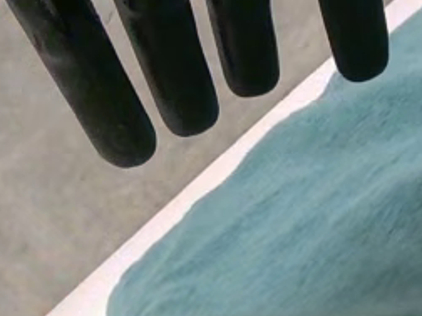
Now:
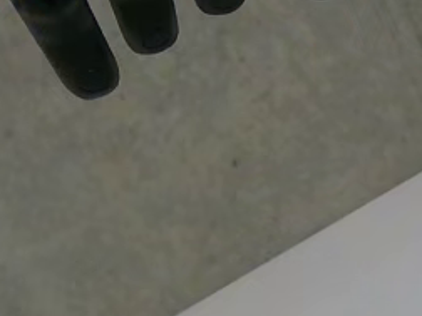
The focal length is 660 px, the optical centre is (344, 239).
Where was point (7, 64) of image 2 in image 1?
out of view
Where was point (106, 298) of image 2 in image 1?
[87, 203]
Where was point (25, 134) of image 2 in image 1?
out of view
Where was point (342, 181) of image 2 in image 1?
[306, 31]
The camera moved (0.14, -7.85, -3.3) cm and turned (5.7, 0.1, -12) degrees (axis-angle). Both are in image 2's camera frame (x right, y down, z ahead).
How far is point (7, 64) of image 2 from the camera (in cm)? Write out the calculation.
Same point in image 1: out of view, so can't triangulate
Depth ~ 56.5 cm
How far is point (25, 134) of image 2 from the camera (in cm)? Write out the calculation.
Same point in image 1: out of view, so can't triangulate
Depth ~ 58.0 cm
